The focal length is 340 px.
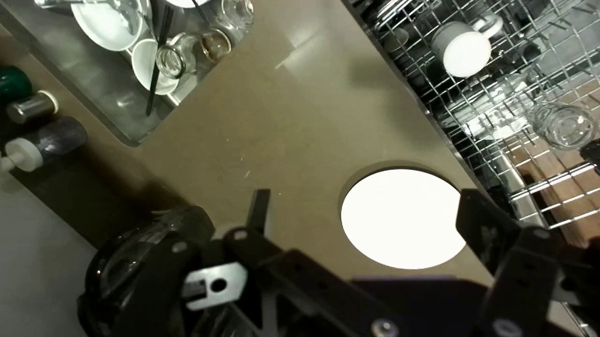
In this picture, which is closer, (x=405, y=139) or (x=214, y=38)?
(x=405, y=139)

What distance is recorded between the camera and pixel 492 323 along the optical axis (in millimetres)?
70

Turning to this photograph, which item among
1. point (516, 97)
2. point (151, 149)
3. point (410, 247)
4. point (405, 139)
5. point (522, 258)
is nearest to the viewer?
point (522, 258)

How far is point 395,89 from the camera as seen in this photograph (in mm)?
466

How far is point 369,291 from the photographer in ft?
0.292

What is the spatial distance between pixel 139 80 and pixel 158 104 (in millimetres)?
60

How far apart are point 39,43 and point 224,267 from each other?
747 mm

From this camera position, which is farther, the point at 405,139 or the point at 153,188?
the point at 153,188

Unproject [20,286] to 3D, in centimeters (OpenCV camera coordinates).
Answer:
(-47.7, 19.9, 58.3)

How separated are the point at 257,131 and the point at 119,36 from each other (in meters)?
0.373

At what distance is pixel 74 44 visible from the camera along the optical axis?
0.690 m

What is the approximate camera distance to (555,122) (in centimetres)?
59.1

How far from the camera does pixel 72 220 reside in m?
0.681

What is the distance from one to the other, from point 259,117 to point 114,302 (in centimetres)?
34.9

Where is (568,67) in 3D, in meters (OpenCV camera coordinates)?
(0.518, -0.198, 0.668)

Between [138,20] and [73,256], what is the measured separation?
1.556 ft

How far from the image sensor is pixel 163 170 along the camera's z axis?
2.210 ft

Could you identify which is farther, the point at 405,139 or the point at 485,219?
the point at 405,139

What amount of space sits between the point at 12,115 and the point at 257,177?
43.3 cm

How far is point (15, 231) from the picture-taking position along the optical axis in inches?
24.31

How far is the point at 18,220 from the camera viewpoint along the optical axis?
629mm

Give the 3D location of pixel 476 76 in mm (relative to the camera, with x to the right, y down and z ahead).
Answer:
(370, -199, 731)

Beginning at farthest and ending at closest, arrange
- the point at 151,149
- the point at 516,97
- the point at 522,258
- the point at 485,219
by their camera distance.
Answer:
1. the point at 516,97
2. the point at 151,149
3. the point at 485,219
4. the point at 522,258
